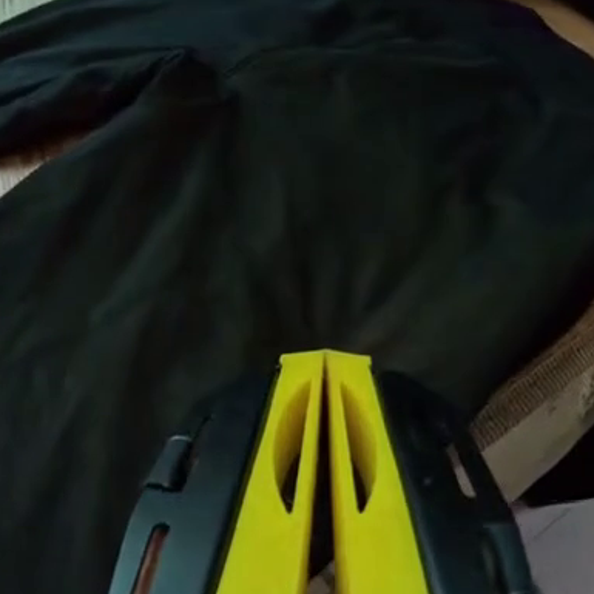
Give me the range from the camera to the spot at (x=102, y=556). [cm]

Close to 13.4cm.

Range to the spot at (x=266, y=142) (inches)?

Maybe 9.4in.

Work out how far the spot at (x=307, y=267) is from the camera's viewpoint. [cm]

20.0cm or so.

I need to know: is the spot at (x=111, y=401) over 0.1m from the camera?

Yes.

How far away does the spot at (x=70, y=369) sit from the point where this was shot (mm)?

Around 167mm.

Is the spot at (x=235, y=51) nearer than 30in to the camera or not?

Yes.

